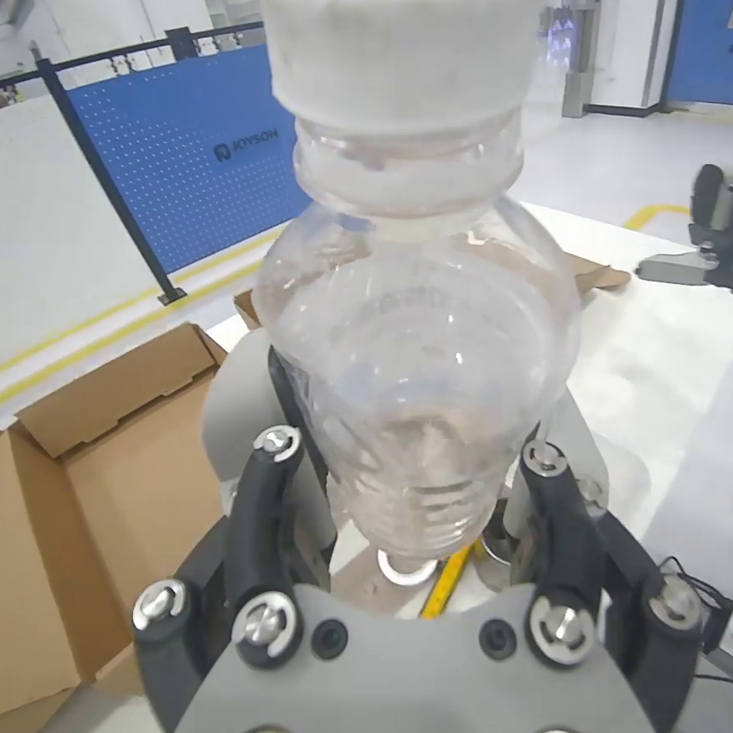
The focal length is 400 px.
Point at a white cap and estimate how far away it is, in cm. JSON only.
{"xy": [389, 33], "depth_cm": 4.8}
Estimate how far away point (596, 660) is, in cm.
5.5
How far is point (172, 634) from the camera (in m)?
0.064
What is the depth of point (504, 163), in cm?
6.7
